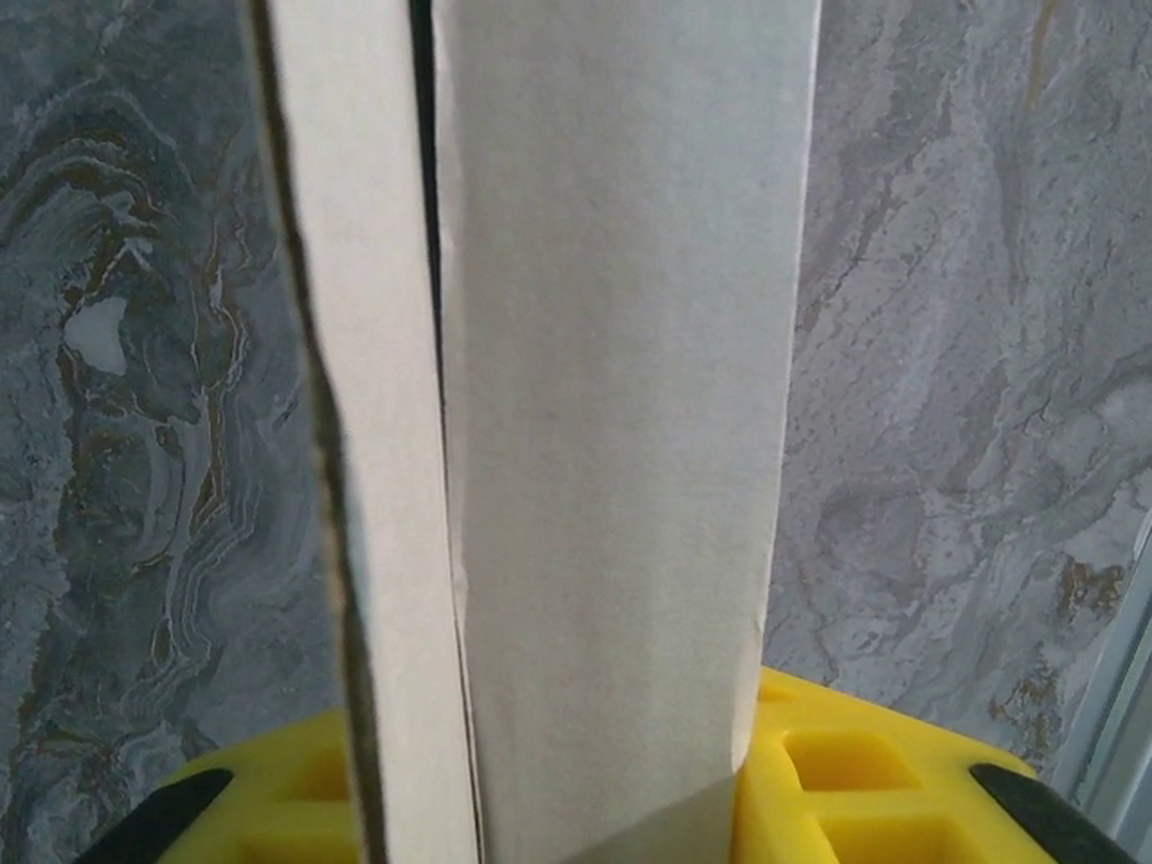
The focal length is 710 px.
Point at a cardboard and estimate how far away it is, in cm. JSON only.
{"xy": [621, 148], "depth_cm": 5.2}
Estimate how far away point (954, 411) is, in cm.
18.4
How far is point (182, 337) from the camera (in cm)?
19.2
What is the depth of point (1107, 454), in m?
0.184
